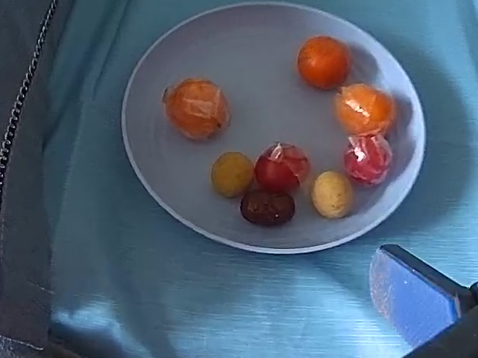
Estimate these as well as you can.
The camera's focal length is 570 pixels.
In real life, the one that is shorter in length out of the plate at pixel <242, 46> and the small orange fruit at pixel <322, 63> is the small orange fruit.
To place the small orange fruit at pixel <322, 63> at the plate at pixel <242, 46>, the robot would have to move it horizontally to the left in the image.
